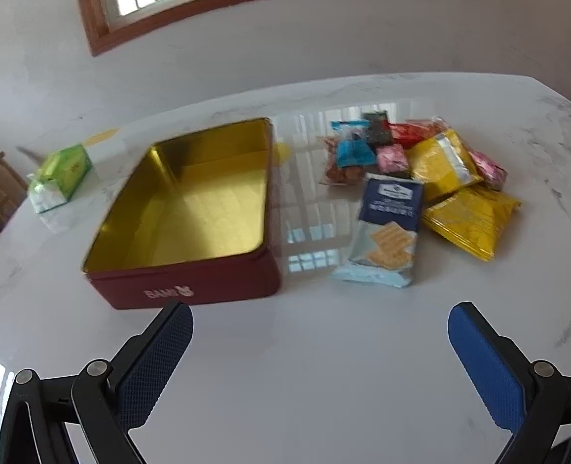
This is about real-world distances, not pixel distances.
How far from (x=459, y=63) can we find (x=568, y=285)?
129.0 cm

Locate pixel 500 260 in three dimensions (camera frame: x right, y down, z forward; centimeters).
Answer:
(18.0, 2.7, 21.0)

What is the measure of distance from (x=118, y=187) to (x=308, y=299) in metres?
0.371

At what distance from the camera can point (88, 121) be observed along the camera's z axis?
1161mm

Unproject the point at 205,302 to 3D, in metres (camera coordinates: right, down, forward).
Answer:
(-0.065, 0.057, 0.237)

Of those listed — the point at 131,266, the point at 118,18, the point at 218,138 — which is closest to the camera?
the point at 131,266

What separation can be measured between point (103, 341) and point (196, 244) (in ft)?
0.452

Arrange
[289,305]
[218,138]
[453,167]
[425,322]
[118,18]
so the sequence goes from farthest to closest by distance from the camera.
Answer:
[118,18], [218,138], [453,167], [289,305], [425,322]

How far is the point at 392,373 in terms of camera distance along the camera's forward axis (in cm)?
17.4

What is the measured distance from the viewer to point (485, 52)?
3.205ft

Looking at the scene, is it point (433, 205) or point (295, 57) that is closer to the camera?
point (433, 205)

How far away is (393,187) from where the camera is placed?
0.265 m

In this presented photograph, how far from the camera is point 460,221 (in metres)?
0.231

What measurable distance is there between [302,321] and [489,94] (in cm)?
56.3

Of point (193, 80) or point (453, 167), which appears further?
point (193, 80)

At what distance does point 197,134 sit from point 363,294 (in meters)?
0.295

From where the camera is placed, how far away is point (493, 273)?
0.204 m

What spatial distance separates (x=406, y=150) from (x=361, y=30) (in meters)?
0.950

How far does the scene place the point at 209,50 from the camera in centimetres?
101.7

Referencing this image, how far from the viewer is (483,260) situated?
0.702 ft

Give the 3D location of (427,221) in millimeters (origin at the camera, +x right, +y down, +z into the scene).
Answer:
(123, -9, 245)

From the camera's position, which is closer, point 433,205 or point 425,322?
point 425,322

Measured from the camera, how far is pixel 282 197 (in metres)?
0.325
